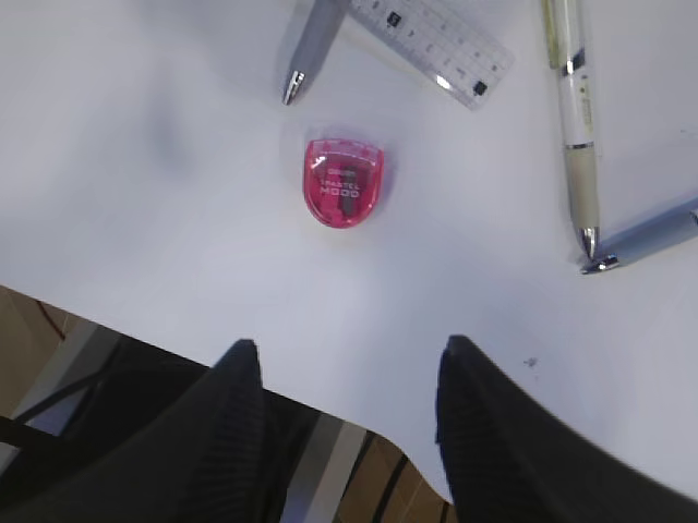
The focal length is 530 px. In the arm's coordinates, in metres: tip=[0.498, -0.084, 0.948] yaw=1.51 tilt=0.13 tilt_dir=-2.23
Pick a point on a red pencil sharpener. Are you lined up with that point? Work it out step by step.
Red pencil sharpener: pixel (343, 177)
Spot straight below the gripper: (372, 195)
Error right in the picture ≈ -0.014 m
Error up in the picture ≈ 0.009 m
Picture right, in the arm's axes = (cos(yaw), sin(yaw)) = (cos(1.51), sin(1.51)) = (0.061, 0.998)
Picture up, in the arm's axes = (-sin(yaw), cos(yaw)) = (-0.998, 0.061)
Move = error right × picture right + error up × picture up = -0.014 × (0.061, 0.998) + 0.009 × (-0.998, 0.061) = (-0.010, -0.013) m
New position = tip + move = (0.498, -0.084) + (-0.010, -0.013) = (0.488, -0.097) m
Distance to move = √((-0.010)² + (-0.013)²) = 0.016 m
Lined up (within 0.02 m)? 0.016 < 0.02, so yes
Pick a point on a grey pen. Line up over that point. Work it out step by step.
Grey pen: pixel (319, 37)
Spot straight below the gripper: (372, 195)
Error right in the picture ≈ -0.026 m
Error up in the picture ≈ 0.069 m
Picture right, in the arm's axes = (cos(yaw), sin(yaw)) = (cos(1.51), sin(1.51)) = (0.061, 0.998)
Picture up, in the arm's axes = (-sin(yaw), cos(yaw)) = (-0.998, 0.061)
Move = error right × picture right + error up × picture up = -0.026 × (0.061, 0.998) + 0.069 × (-0.998, 0.061) = (-0.070, -0.022) m
New position = tip + move = (0.498, -0.084) + (-0.070, -0.022) = (0.428, -0.106) m
Distance to move = √((-0.070)² + (-0.022)²) = 0.073 m
Lined up to begin with (within 0.02 m)? 0.073 ≥ 0.02, so no
